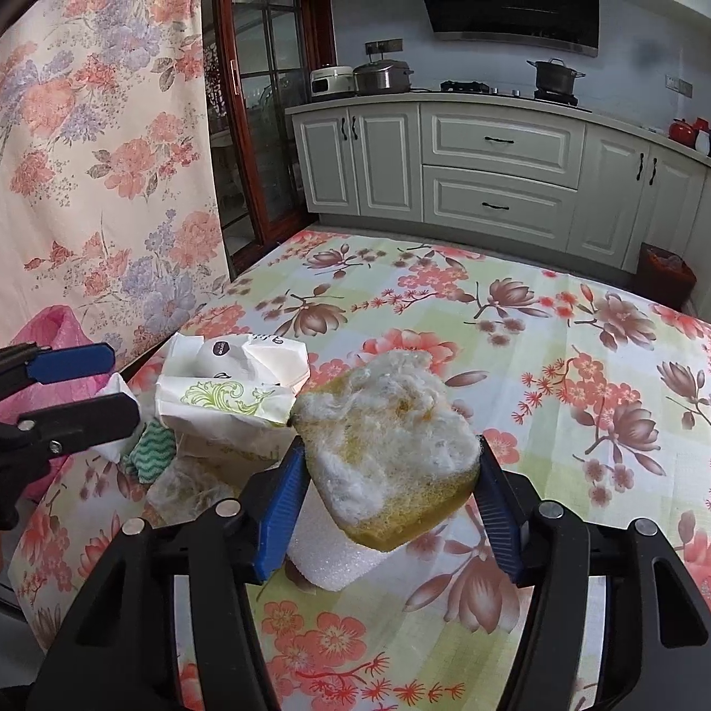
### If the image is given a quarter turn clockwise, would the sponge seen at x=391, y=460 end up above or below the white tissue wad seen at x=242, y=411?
Below

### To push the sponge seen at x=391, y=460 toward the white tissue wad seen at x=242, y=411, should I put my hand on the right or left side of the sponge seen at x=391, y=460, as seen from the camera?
Right

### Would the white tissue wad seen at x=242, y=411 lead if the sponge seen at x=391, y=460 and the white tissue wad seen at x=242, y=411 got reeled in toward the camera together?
No

